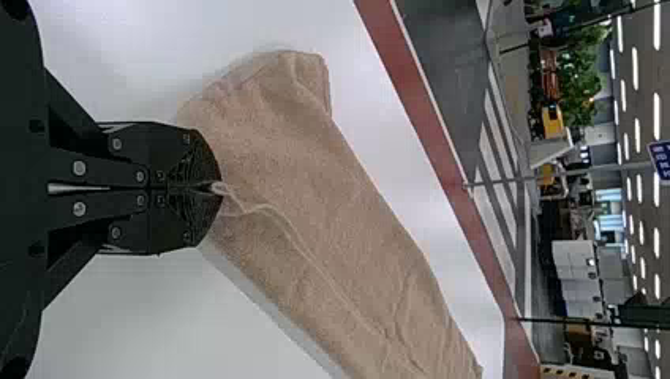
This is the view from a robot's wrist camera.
- Order pixel (x=511, y=22) and pixel (x=422, y=311) by distance to the camera: which is closest?
- pixel (x=422, y=311)
- Let me check the distance from pixel (x=146, y=37) to pixel (x=658, y=158). Roughly is fine.
- 368 centimeters
- What's nearer the camera in this picture, pixel (x=468, y=78) or pixel (x=180, y=43)?
- pixel (x=180, y=43)
- Compare the depth of pixel (x=146, y=37) and pixel (x=658, y=158). Which is farther?
- pixel (x=658, y=158)
- I'd like the distance from the camera to pixel (x=201, y=59). Roughly is fine.
- 33 centimeters
- Compute the norm of the vector from pixel (x=511, y=22) to pixel (x=201, y=59). Roughly is fine.
- 951 centimeters
- I need the actual distance from pixel (x=180, y=43) to pixel (x=468, y=78), not the on-screen one. Roughly is fine.
- 491 centimeters
